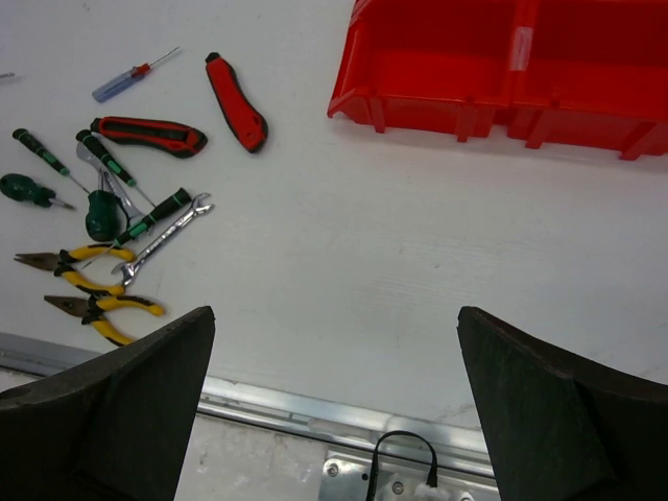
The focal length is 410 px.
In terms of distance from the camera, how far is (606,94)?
1.359 ft

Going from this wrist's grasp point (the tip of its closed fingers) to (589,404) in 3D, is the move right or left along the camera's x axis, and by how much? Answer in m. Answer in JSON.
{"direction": "right", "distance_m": 0.046}

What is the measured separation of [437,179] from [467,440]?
25.6cm

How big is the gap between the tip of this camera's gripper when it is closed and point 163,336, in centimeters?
5.9

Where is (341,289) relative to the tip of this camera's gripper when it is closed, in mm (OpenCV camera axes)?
(5, 14, 275)

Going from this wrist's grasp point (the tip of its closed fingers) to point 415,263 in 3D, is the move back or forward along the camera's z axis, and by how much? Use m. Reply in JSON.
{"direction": "forward", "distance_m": 0.267}

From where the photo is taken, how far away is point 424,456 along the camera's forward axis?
366 millimetres

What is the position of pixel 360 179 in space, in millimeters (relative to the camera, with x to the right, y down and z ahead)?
(23, -81, 446)

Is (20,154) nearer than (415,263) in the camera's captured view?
No

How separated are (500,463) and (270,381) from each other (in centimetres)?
33.3

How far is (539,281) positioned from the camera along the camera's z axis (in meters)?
0.390

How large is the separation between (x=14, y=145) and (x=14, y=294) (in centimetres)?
20.7

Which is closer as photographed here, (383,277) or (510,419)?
(510,419)

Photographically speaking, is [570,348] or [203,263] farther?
[203,263]

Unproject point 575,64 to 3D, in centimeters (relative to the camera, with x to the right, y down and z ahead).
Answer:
(24.8, -19.8, 42.6)

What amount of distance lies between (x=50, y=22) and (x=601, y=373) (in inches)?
30.52

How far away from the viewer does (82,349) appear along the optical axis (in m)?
0.462

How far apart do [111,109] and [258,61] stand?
206mm

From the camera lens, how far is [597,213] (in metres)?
0.394

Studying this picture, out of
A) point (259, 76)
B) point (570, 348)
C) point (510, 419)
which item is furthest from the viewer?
point (259, 76)

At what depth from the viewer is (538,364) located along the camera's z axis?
9.0 cm

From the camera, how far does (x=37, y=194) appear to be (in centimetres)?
49.4

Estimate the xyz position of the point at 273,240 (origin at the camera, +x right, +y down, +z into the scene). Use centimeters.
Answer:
(-7.1, -1.4, 44.9)

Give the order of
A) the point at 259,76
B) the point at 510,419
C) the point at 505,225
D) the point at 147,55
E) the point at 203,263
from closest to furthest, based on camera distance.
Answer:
the point at 510,419 → the point at 505,225 → the point at 203,263 → the point at 259,76 → the point at 147,55

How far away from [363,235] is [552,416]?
35.2cm

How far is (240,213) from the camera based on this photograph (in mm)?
464

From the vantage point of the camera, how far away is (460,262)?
40.8cm
